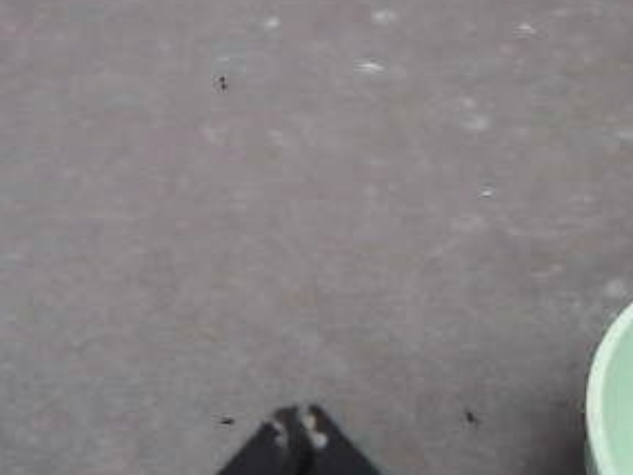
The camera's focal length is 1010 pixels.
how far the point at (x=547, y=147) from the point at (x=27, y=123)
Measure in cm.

24.2cm

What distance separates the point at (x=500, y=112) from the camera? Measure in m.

0.484m

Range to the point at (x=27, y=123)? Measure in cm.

47.8cm

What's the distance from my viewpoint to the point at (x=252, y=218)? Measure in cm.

40.4cm

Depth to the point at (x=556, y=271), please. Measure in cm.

37.1cm

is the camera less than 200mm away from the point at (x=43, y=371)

no

